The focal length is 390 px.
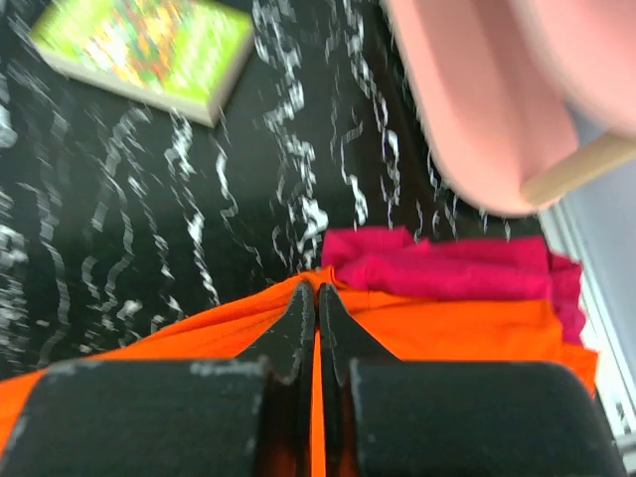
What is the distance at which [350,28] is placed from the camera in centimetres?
48.3

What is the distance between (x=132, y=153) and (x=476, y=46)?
0.413 m

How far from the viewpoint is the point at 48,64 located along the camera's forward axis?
1.420 feet

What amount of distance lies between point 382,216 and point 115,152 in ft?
0.973

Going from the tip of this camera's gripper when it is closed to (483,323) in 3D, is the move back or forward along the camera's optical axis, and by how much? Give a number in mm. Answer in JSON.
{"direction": "forward", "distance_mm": 165}

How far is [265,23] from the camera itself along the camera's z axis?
473 mm

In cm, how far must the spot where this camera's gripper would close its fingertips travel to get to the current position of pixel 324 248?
24.3

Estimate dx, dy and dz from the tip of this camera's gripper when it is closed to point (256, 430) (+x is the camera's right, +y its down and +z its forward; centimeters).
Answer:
(-0.4, -0.2, -11.3)

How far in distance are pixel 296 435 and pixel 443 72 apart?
46.6cm

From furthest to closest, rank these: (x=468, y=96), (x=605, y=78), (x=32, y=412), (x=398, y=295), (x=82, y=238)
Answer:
(x=468, y=96)
(x=82, y=238)
(x=398, y=295)
(x=605, y=78)
(x=32, y=412)

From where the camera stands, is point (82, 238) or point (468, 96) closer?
point (82, 238)

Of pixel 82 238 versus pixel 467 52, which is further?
pixel 467 52

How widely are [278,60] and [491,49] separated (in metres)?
0.254

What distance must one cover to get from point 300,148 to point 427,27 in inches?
8.28

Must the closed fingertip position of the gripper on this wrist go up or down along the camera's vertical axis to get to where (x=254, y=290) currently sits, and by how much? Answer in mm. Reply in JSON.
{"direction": "down", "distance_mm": 29}

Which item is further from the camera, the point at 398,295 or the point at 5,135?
the point at 5,135

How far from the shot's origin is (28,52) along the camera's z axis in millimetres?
434

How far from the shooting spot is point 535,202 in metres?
0.412

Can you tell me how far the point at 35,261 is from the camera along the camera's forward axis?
0.382 m

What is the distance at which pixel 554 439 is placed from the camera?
0.030 m

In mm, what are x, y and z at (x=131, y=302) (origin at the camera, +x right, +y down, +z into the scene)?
(-188, 59, 382)

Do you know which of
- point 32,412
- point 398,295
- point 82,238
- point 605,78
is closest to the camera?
point 32,412

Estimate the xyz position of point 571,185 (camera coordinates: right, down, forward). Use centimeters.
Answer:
(23.9, -5.5, 36.9)

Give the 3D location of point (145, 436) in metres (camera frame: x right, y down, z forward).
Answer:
(-0.014, 0.015, 0.030)

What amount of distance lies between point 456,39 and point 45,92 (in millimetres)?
471

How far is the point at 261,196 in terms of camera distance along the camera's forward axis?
421mm

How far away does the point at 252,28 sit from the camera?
1.499ft
